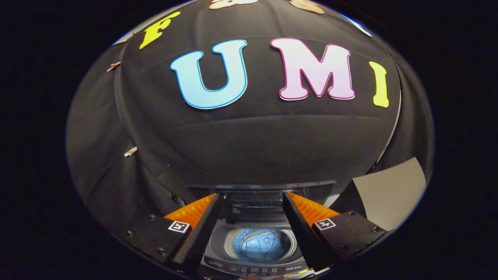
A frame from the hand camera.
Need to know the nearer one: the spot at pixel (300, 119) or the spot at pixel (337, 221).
The spot at pixel (337, 221)

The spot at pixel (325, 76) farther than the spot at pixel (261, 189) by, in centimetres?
Roughly 13.8 cm

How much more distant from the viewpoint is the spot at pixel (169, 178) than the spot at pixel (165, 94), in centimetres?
Roughly 33.4 cm

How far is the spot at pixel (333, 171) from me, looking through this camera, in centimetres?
Roughly 65.8 cm

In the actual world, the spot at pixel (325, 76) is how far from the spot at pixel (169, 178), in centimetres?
Roughly 116.4 cm

